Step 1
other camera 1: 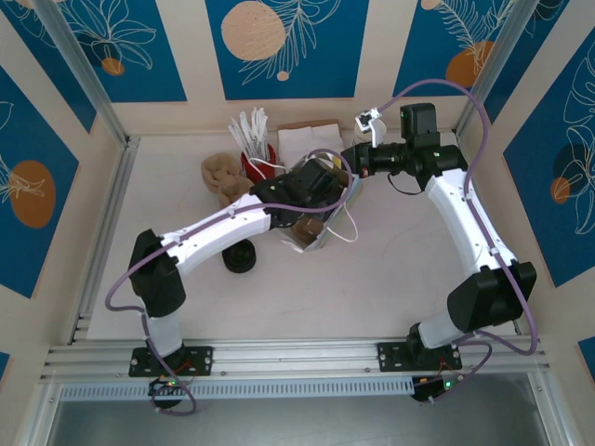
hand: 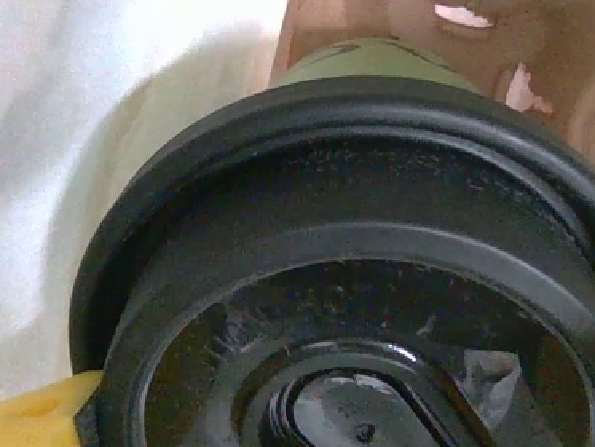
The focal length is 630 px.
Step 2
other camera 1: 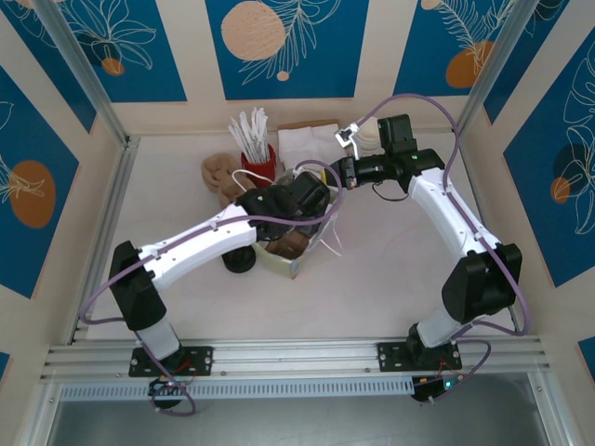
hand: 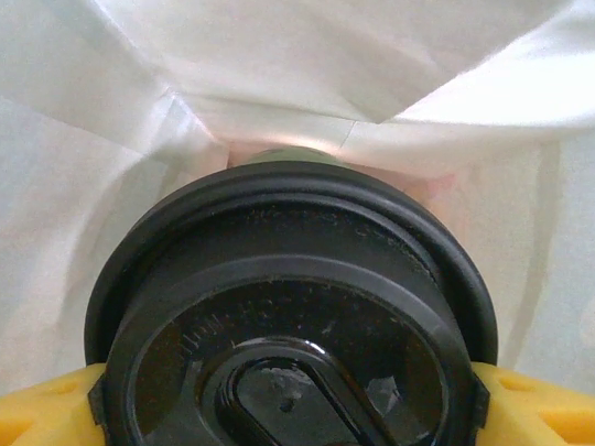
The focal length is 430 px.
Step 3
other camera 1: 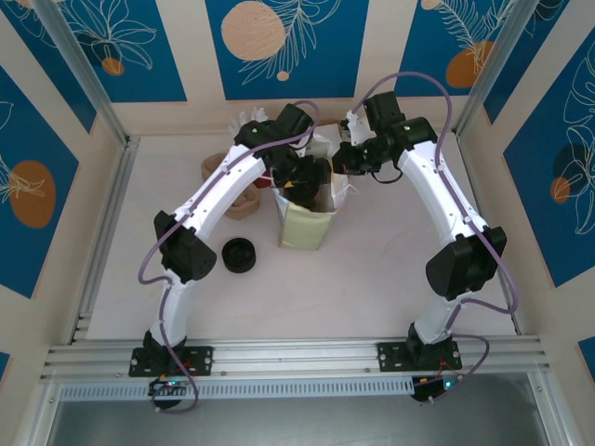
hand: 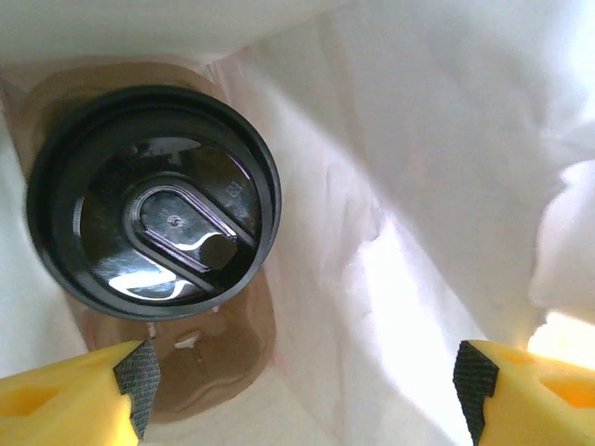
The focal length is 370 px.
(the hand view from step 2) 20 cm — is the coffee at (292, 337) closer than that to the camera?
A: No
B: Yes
B
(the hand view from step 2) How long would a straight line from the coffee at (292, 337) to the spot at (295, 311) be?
0.5 cm.
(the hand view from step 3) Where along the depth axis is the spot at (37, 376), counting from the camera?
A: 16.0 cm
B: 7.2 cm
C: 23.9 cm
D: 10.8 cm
B
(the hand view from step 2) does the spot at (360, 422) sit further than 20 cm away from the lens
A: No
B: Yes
A
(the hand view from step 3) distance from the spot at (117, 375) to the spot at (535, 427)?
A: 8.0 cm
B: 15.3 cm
A
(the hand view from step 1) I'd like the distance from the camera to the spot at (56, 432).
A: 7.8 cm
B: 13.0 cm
A
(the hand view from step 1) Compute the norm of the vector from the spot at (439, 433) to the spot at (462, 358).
1.1 cm.
